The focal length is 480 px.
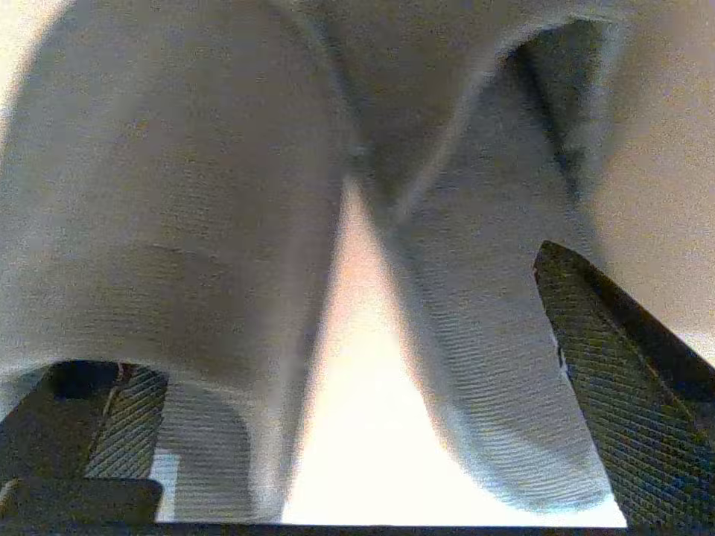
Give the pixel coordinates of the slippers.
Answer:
[164,246]

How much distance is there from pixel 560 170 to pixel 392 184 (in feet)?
0.209

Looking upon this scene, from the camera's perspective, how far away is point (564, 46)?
0.552 feet

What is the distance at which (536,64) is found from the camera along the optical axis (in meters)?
0.176

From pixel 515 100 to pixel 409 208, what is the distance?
5.7 cm

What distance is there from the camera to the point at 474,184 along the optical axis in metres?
0.160

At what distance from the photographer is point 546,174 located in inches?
6.77

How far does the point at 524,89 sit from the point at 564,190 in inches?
1.54

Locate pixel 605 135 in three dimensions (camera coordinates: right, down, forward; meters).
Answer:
(0.089, -0.048, 0.177)

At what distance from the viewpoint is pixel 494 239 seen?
0.162 meters

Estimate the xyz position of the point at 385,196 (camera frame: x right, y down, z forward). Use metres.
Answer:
(0.009, -0.024, 0.161)

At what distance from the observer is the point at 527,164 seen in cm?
16.9

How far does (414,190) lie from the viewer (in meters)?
0.159

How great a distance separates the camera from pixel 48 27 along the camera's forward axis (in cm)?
13.7

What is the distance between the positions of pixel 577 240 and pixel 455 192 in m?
0.050
